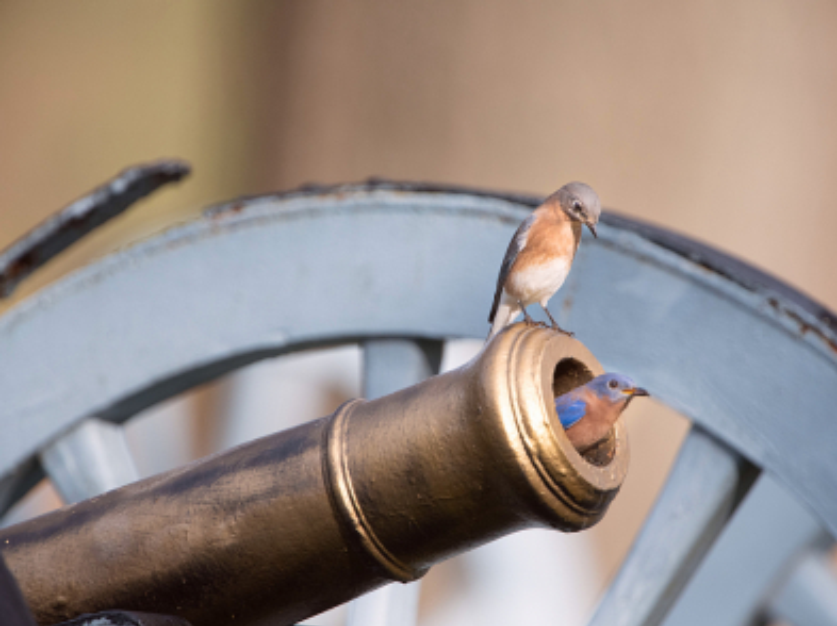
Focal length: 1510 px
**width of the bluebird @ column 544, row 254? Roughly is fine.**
It measures about 2 inches.

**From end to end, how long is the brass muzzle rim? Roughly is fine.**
My estimate is 6 inches.

